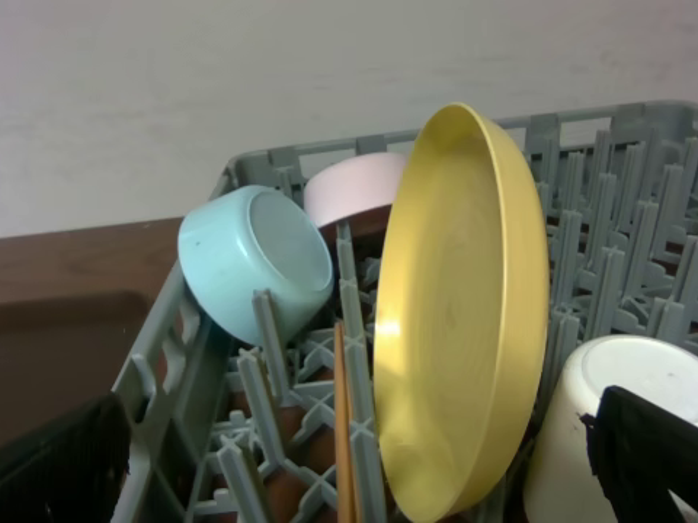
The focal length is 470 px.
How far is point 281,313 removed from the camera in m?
0.307

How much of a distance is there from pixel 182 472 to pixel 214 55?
44.4 centimetres

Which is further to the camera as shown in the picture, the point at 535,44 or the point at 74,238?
the point at 74,238

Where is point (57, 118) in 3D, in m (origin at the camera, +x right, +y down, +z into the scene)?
(-0.345, -0.170, 0.557)

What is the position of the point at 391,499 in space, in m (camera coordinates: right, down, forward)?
(0.022, 0.123, 0.243)

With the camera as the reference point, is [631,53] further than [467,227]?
Yes

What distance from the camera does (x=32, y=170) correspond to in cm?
58.9

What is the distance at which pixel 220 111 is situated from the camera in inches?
22.06

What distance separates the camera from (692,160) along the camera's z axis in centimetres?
45.2

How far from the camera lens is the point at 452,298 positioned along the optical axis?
0.244 m

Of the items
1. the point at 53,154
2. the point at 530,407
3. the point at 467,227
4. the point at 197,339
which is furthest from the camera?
the point at 53,154

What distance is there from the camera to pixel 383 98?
561 mm

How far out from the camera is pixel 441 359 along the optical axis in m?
0.247

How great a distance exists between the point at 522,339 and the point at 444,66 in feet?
1.588

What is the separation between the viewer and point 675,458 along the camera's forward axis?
7.3cm

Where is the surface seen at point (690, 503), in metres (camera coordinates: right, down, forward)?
(0.052, 0.037, 0.070)

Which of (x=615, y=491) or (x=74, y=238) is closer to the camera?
(x=615, y=491)

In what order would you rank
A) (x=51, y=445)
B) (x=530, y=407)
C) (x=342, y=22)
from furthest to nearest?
1. (x=342, y=22)
2. (x=530, y=407)
3. (x=51, y=445)

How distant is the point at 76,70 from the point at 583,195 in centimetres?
58.7

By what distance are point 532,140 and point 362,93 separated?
20.1 centimetres

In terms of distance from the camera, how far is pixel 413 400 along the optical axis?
267 mm

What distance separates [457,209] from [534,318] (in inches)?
4.62

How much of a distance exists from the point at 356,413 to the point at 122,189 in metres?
0.491
